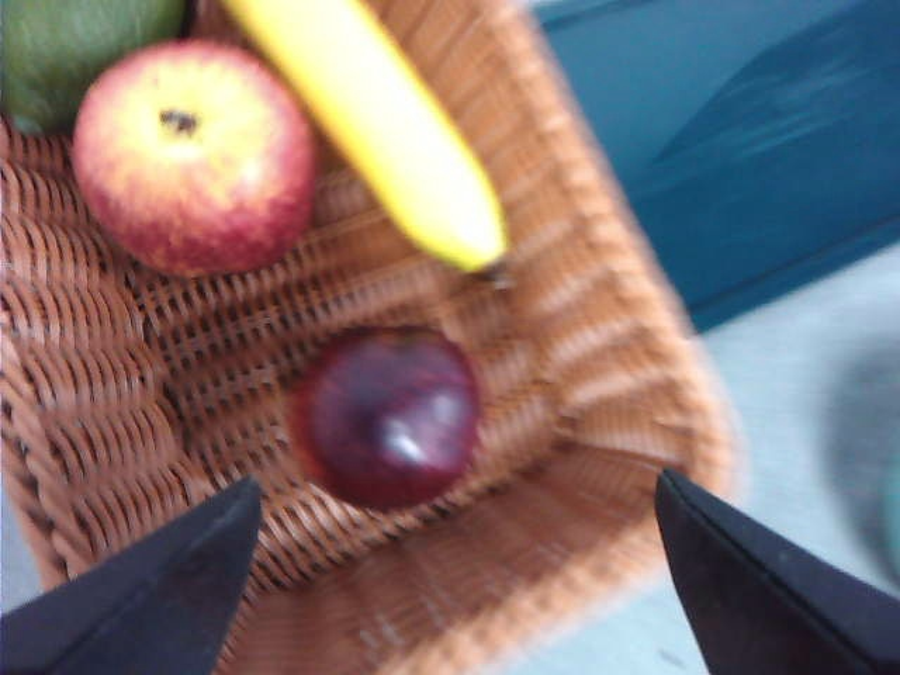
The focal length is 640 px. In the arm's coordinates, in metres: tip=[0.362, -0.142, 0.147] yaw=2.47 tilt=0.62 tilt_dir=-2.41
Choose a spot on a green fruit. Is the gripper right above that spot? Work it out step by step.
Green fruit: at (78, 48)
Where the gripper would land: (441, 496)
Offset right in the picture ≈ -0.113 m
Offset up in the picture ≈ 0.134 m
Picture right, in the arm's axes = (cos(yaw), sin(yaw)) = (cos(2.47), sin(2.47)) = (-0.783, 0.622)
Picture up, in the arm's axes = (-sin(yaw), cos(yaw)) = (-0.622, -0.783)
Move = offset right · picture right + offset up · picture up = -0.113 · (-0.783, 0.622) + 0.134 · (-0.622, -0.783) = (0.005, -0.175) m
Target = tip + move = (0.362, -0.142) + (0.005, -0.175) = (0.367, -0.317) m
Length of the move = √(0.005² + (-0.175)²) = 0.175 m
Lined up (within 0.02 m)? 0.175 ≥ 0.02, so no
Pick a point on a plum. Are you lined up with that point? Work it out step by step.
Plum: at (387, 414)
Where the gripper would land: (441, 496)
Offset right in the picture ≈ -0.015 m
Offset up in the picture ≈ 0.021 m
Picture right, in the arm's axes = (cos(yaw), sin(yaw)) = (cos(2.47), sin(2.47)) = (-0.783, 0.622)
Picture up, in the arm's axes = (-sin(yaw), cos(yaw)) = (-0.622, -0.783)
Move = offset right · picture right + offset up · picture up = -0.015 · (-0.783, 0.622) + 0.021 · (-0.622, -0.783) = (-0.001, -0.026) m
Target = tip + move = (0.362, -0.142) + (-0.001, -0.026) = (0.361, -0.168) m
Length of the move = √((-0.001)² + (-0.026)²) = 0.026 m
Lined up (within 0.02 m)? 0.026 ≥ 0.02, so no
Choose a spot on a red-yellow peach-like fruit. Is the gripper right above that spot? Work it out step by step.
Red-yellow peach-like fruit: at (194, 156)
Where the gripper would land: (441, 496)
Offset right in the picture ≈ -0.070 m
Offset up in the picture ≈ 0.091 m
Picture right, in the arm's axes = (cos(yaw), sin(yaw)) = (cos(2.47), sin(2.47)) = (-0.783, 0.622)
Picture up, in the arm's axes = (-sin(yaw), cos(yaw)) = (-0.622, -0.783)
Move = offset right · picture right + offset up · picture up = -0.070 · (-0.783, 0.622) + 0.091 · (-0.622, -0.783) = (-0.002, -0.115) m
Target = tip + move = (0.362, -0.142) + (-0.002, -0.115) = (0.360, -0.257) m
Length of the move = √((-0.002)² + (-0.115)²) = 0.115 m
Lined up (within 0.02 m)? 0.115 ≥ 0.02, so no
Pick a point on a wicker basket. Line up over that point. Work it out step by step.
Wicker basket: at (591, 353)
Where the gripper would land: (441, 496)
Offset right in the picture ≈ 0.056 m
Offset up in the picture ≈ 0.050 m
Picture right, in the arm's axes = (cos(yaw), sin(yaw)) = (cos(2.47), sin(2.47)) = (-0.783, 0.622)
Picture up, in the arm's axes = (-sin(yaw), cos(yaw)) = (-0.622, -0.783)
Move = offset right · picture right + offset up · picture up = 0.056 · (-0.783, 0.622) + 0.050 · (-0.622, -0.783) = (-0.075, -0.004) m
Target = tip + move = (0.362, -0.142) + (-0.075, -0.004) = (0.287, -0.146) m
Length of the move = √((-0.075)² + (-0.004)²) = 0.075 m
Lined up before moving (within 0.02 m)? 0.075 ≥ 0.02, so no
